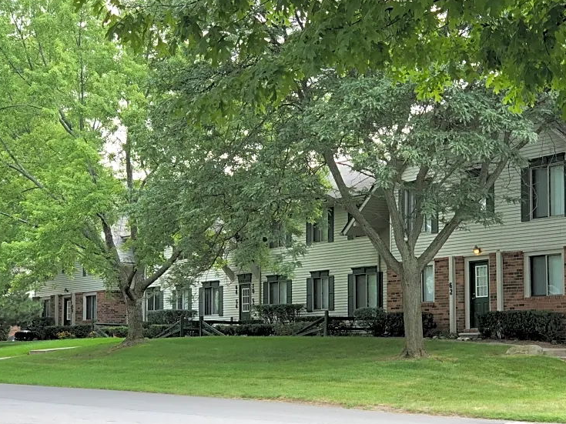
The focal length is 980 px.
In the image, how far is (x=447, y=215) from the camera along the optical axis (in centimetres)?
3100

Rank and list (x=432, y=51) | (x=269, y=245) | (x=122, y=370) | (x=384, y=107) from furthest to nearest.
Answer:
(x=269, y=245), (x=122, y=370), (x=384, y=107), (x=432, y=51)

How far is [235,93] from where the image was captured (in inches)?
335

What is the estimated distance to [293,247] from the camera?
30775 mm

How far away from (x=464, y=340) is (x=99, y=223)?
12.8 metres

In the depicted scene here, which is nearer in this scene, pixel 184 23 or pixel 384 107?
pixel 184 23

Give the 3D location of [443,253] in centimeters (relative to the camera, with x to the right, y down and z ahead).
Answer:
(551, 142, 3331)

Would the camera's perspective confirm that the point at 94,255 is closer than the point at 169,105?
No

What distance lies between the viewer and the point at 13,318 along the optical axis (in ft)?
166

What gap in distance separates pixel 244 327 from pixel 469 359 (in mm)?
17987

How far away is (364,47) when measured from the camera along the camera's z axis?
755 centimetres

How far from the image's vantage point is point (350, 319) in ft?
121

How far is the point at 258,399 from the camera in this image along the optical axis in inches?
820

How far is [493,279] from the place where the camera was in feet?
102

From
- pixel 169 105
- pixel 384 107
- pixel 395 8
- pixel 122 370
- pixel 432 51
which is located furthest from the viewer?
pixel 122 370

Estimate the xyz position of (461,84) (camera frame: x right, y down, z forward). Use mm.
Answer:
(4237, -3033, 23025)

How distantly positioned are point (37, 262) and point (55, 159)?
11.2 ft

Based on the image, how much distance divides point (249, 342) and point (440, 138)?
15.0m

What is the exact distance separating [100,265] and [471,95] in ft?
48.8

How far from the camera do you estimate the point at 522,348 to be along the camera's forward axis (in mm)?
26121

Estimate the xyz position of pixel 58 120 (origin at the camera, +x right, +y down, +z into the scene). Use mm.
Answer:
(-7270, -2967, 31901)

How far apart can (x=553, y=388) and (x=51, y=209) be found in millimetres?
15802

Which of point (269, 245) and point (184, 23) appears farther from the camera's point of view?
point (269, 245)
